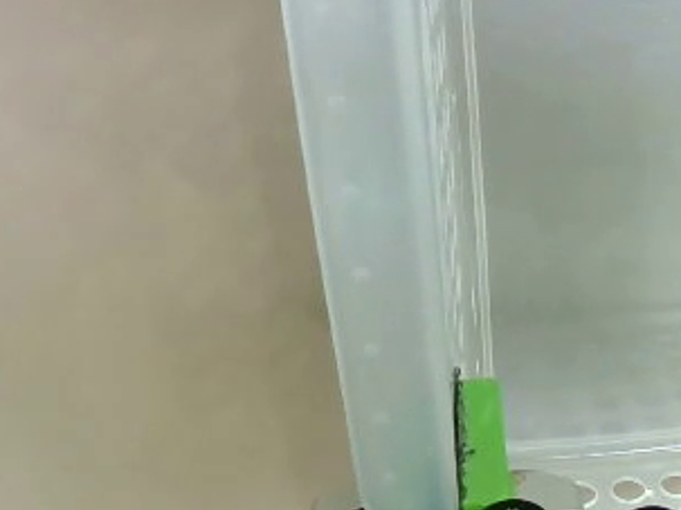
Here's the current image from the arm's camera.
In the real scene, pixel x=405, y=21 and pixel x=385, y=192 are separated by 19 millimetres, point to point.
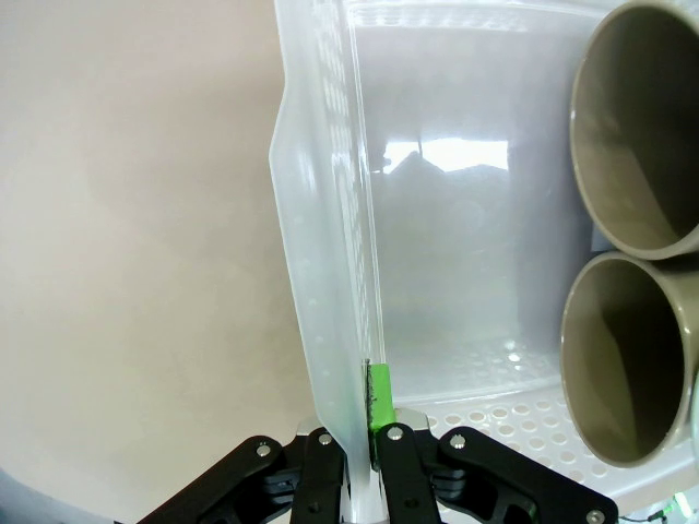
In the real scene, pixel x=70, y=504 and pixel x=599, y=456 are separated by 434 millimetres, point to point.
